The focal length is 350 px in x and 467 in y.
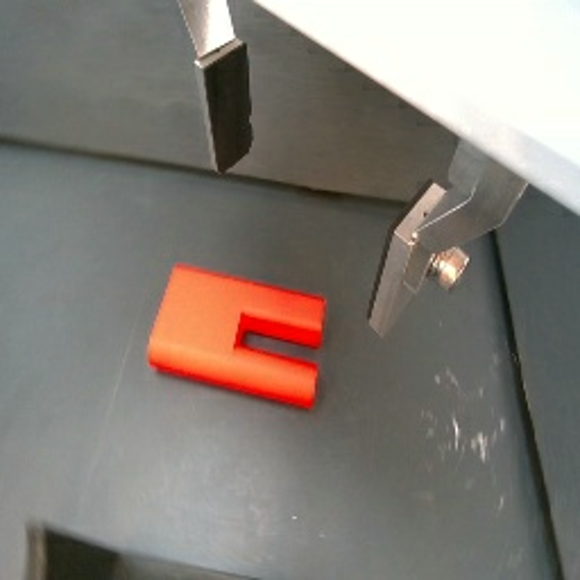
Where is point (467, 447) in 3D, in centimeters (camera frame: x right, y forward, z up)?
(10.9, 20.7, -7.0)

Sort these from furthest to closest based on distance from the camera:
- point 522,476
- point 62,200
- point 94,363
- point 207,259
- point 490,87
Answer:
point 62,200
point 207,259
point 94,363
point 522,476
point 490,87

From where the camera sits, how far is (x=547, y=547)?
0.610 ft

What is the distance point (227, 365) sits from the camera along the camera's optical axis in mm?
206

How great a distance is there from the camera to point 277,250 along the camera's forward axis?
0.868 ft

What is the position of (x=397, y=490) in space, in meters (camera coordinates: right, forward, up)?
(0.064, 0.196, -0.084)

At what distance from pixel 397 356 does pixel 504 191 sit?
0.487 ft

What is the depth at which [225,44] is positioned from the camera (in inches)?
5.14

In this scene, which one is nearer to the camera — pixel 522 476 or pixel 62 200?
pixel 522 476

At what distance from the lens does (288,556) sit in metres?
0.18

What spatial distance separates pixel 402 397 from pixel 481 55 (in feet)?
0.58

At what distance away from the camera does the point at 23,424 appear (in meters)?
0.21

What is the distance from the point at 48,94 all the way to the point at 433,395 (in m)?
0.34

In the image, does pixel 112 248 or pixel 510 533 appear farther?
pixel 112 248

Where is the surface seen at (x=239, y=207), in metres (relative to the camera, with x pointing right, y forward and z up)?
(-0.035, 0.282, 0.050)

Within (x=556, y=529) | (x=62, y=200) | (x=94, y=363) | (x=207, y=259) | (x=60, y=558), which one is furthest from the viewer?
(x=62, y=200)

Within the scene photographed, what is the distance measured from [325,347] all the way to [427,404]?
2.67 inches

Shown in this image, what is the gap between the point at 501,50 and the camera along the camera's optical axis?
2.57 inches

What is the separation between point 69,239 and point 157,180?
75 millimetres

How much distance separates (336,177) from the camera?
0.912 feet

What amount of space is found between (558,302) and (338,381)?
14.0cm

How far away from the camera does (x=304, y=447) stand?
0.673 feet

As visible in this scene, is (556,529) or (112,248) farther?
(112,248)
